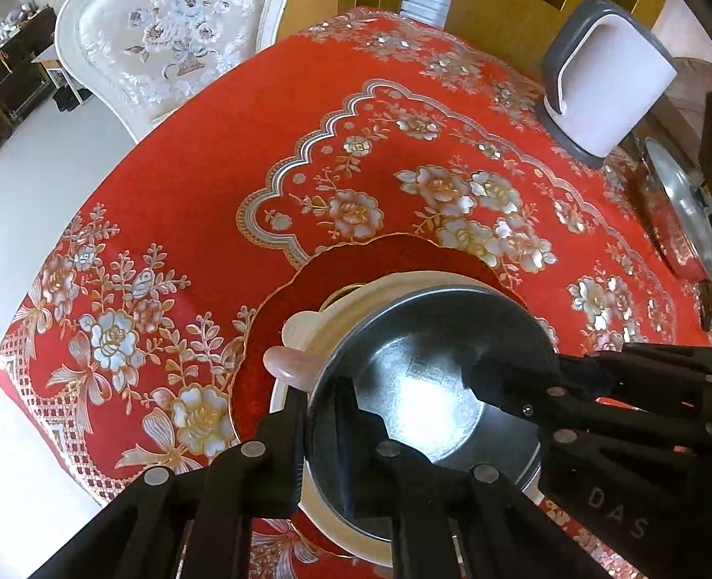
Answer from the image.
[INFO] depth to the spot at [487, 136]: 32.5 cm.
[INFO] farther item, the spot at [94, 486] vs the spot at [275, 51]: The spot at [275, 51].
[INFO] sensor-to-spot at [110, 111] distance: 125.6 cm.
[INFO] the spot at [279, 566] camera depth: 15.9 cm.
